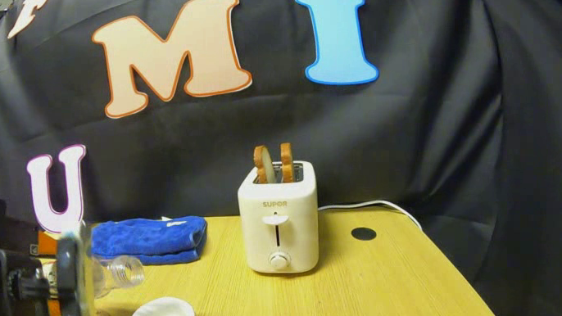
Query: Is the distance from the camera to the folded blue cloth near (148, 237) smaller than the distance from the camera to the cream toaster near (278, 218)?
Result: no
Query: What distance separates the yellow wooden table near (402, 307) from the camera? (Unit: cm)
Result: 28.5 cm, roughly.
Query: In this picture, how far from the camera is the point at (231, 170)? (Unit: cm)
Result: I'd estimate 66.4 cm.
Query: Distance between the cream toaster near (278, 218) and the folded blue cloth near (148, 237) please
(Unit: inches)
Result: I'd say 14.0 in.
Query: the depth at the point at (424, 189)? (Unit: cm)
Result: The camera is 58.8 cm from the point at (424, 189).
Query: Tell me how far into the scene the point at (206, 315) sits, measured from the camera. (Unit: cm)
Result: I'd say 30.7 cm.
